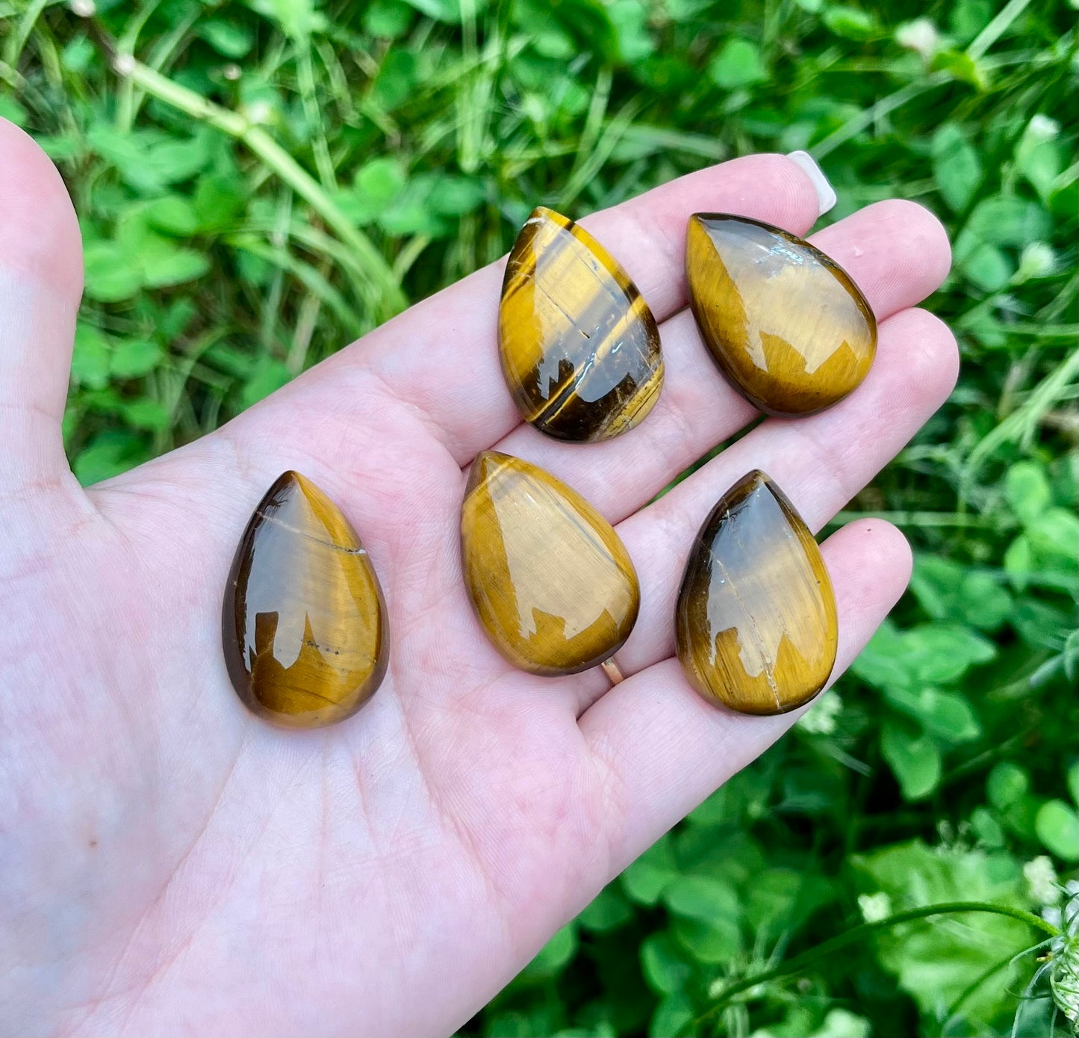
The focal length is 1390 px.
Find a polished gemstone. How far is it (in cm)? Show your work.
Position in the image: (303, 610)
Opposite edges: (293, 472), (312, 727)
Apparent size = √((312 - 293)² + (727 - 472)²) = 256 px
True size ≈ 3.5 cm
Depth = focal length × true size / apparent size = 1390 × 3.5 / 256 = 19.0 cm
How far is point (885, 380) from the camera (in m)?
0.215
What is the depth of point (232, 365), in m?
0.246
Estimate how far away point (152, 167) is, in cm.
22.6
